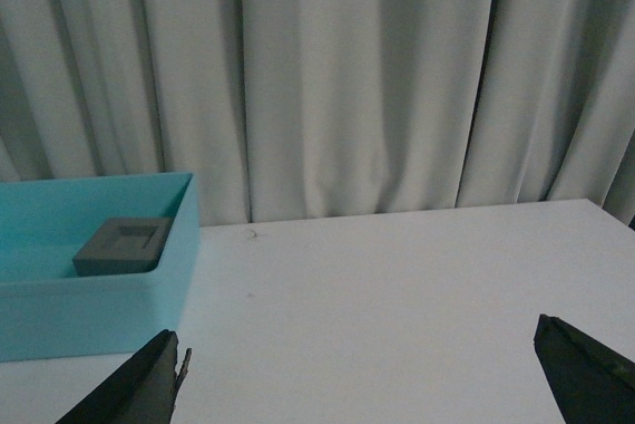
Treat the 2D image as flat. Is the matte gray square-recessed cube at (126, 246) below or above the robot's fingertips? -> Above.
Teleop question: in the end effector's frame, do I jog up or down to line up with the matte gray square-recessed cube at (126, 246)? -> Down.
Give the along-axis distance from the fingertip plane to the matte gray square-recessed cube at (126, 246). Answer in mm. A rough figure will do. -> 340 mm.
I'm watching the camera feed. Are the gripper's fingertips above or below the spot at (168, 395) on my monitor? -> Above.
